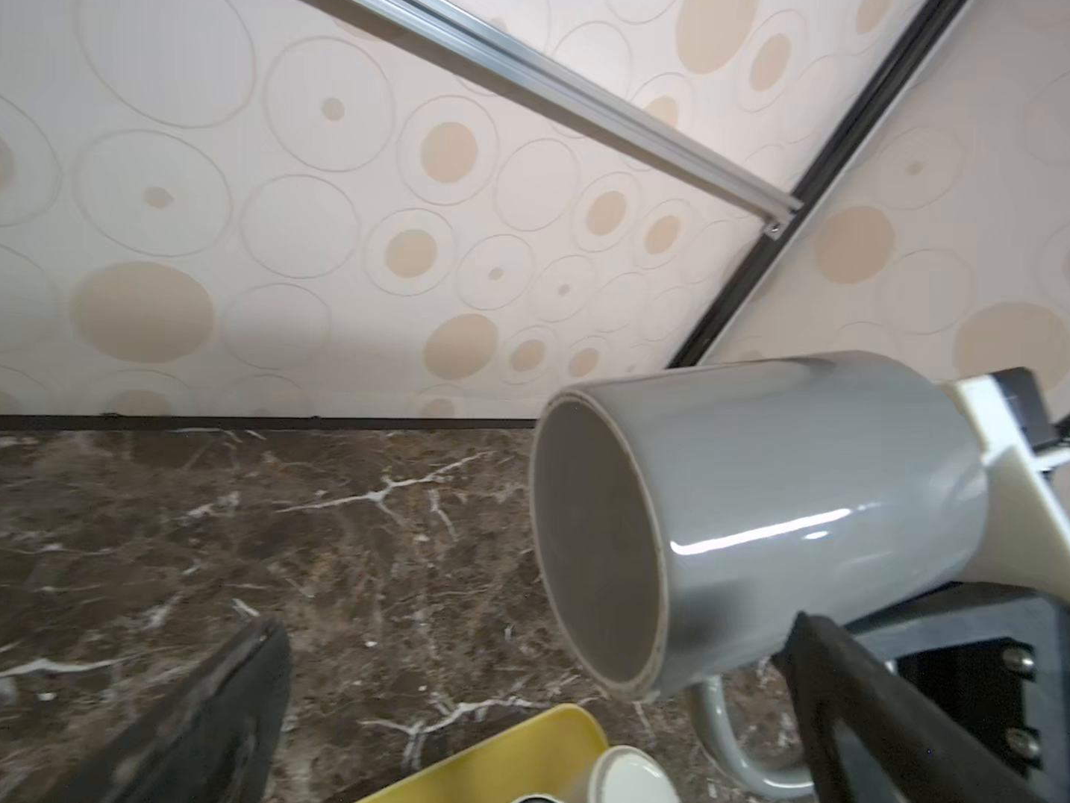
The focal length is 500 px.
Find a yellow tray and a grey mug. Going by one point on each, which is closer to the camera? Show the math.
Yellow tray: at (539, 754), depth ≈ 42.9 cm
Grey mug: at (743, 495), depth ≈ 11.0 cm
Depths: 11.0 < 42.9
Closer: grey mug
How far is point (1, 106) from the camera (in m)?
0.343
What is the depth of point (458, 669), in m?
0.457
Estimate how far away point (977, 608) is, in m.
0.155
